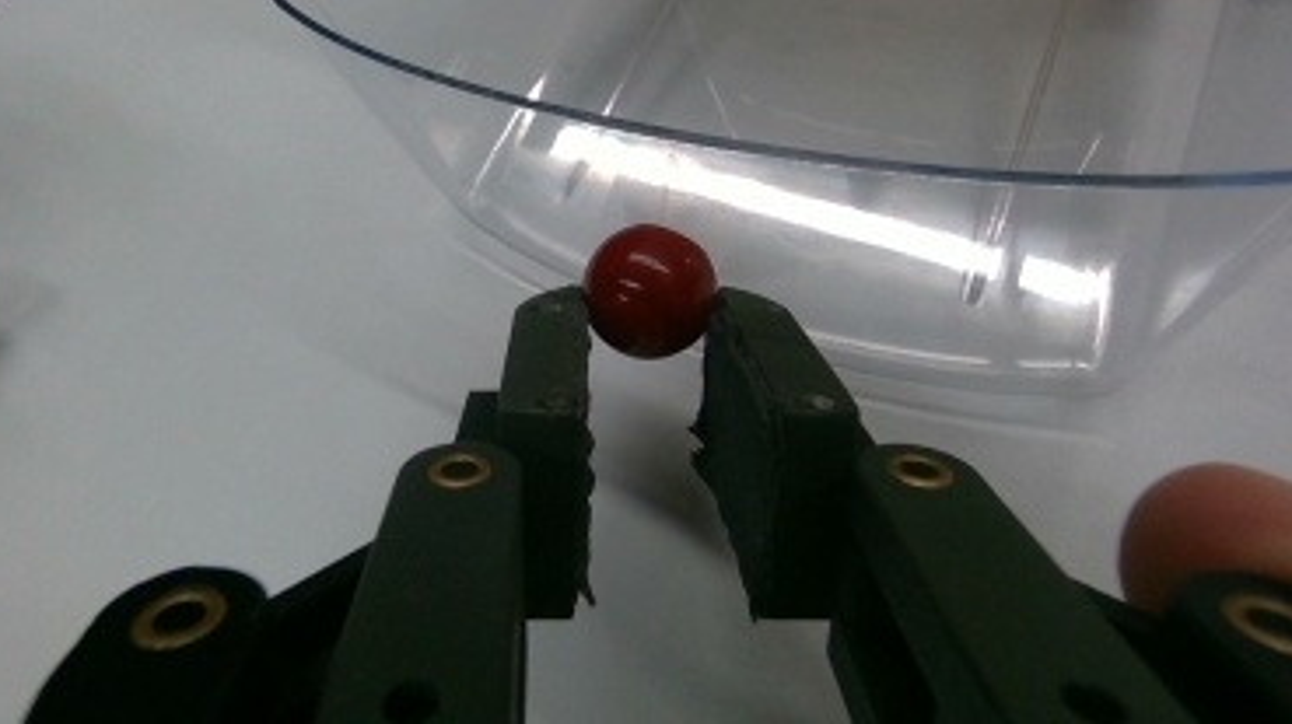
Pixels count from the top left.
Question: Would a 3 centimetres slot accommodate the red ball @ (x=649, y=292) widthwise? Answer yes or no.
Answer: yes

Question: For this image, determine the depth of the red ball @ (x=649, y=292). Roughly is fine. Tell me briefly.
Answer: The red ball @ (x=649, y=292) has a depth from the camera of 4 inches.

